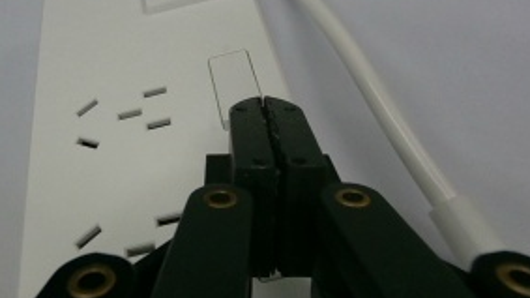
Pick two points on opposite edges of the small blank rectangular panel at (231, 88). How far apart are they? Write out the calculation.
Physical size ≈ 1.4 cm
Opposite edges: (213, 94), (257, 82)
Apparent size = √((257 - 213)² + (94 - 82)²) = 46 px
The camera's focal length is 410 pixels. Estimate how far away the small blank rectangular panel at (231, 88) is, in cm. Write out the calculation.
Depth = focal length · physical size / apparent size = 410 · 1.4 / 46 = 12.5 cm
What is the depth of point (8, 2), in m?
0.21
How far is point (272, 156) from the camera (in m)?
0.08
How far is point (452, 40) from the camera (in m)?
0.16
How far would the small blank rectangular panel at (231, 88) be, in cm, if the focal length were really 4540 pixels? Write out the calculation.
Depth = focal length · physical size / apparent size = 4540 · 1.4 / 46 = 138.2 cm
